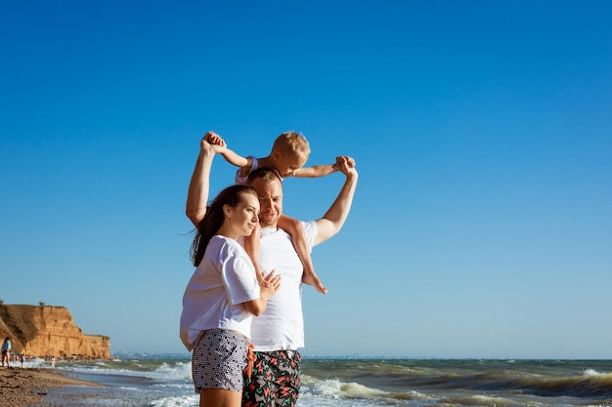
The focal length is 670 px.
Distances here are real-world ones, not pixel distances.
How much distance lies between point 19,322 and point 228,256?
66.0 meters

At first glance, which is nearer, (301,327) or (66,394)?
(301,327)

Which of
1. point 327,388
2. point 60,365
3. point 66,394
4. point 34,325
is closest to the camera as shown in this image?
point 66,394

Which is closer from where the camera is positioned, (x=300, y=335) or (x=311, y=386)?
(x=300, y=335)

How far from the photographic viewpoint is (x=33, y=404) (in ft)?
38.0

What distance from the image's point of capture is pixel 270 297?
2549mm

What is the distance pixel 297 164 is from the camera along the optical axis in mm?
3086

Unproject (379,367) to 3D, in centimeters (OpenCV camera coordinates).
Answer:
(366, 814, 3338)

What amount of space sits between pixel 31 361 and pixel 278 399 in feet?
155

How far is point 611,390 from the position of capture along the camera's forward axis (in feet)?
58.8

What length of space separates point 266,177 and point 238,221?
33cm

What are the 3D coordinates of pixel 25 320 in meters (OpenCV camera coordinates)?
(-26.18, 10.96, 62.94)

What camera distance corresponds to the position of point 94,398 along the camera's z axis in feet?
44.9

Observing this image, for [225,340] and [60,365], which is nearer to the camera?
[225,340]

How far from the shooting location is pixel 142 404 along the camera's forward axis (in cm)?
1257

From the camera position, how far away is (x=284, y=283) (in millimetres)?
2703

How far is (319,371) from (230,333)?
29476 mm

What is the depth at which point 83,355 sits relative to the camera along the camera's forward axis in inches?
2788

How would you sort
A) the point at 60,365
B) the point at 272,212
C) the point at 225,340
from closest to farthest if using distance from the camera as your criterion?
1. the point at 225,340
2. the point at 272,212
3. the point at 60,365

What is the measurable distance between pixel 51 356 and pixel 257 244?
6581 cm

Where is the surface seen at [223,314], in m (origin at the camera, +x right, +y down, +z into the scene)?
(-0.30, 0.40, 2.42)

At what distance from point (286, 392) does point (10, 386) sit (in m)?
14.9

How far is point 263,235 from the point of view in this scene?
280 centimetres
